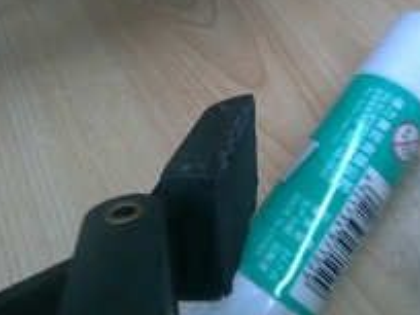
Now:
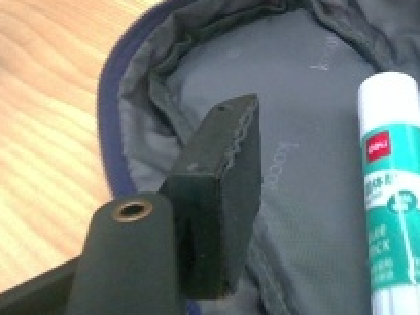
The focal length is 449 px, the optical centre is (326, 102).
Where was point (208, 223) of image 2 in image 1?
on the gripper
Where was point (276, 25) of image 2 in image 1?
out of view
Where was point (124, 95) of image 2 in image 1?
out of view
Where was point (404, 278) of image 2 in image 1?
out of view
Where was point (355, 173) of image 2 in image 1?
out of view
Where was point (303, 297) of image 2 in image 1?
out of view
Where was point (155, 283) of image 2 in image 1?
on the gripper
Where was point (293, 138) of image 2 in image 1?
out of view
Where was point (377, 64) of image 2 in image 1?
out of view
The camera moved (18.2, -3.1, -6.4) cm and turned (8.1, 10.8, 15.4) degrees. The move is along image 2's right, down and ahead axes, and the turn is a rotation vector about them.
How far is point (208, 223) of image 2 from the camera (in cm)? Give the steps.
In image 1: it moves with the camera, so can't triangulate
Depth by eye ≈ 7.2 cm
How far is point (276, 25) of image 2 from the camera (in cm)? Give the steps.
In image 1: out of view, so can't triangulate
Depth by eye ≈ 23.7 cm
